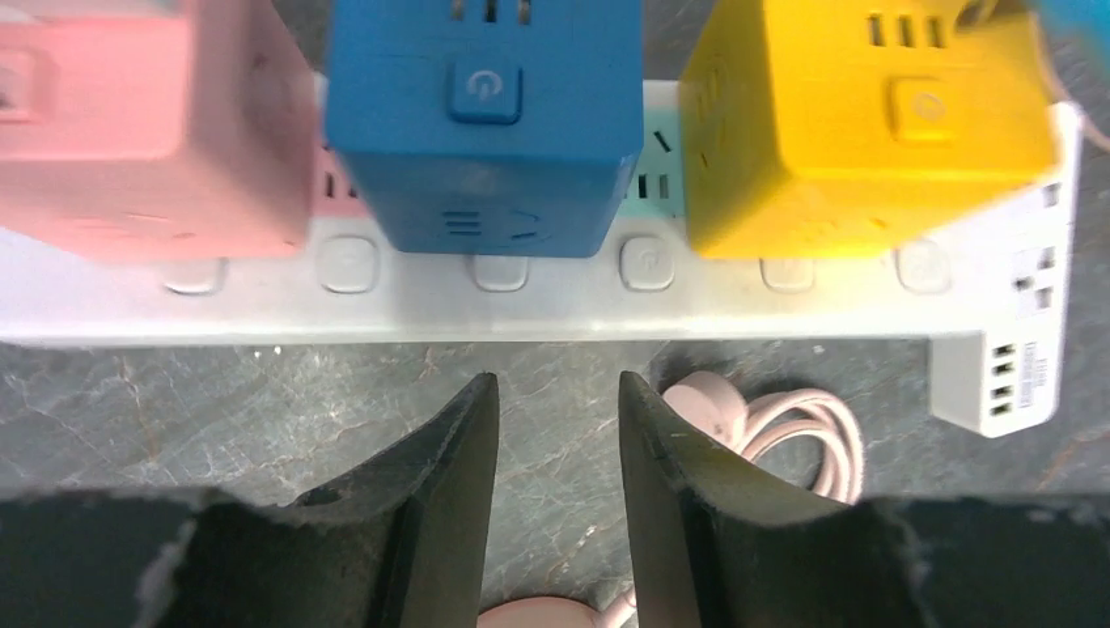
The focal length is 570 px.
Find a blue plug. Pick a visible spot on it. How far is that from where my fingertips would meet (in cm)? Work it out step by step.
Where the fingertips would meet: pixel (556, 386), depth ≈ 14.9 cm
Blue plug: pixel (483, 118), depth ≈ 10.3 cm
Forward = object depth - fingertip depth = 10.3 - 14.9 = -4.6 cm
Right of the fingertips ≈ -1.3 cm
Down from the fingertips ≈ -5.4 cm
Straight-line distance = sqrt(forward^2 + right^2 + down^2) = sqrt((-4.6)^2 + (-1.3)^2 + (-5.4)^2) = 7.2 cm
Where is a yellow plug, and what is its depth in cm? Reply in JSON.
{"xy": [865, 110], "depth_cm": 11.0}
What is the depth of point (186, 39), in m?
0.097
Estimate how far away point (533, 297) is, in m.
0.158
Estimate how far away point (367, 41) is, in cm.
10.5
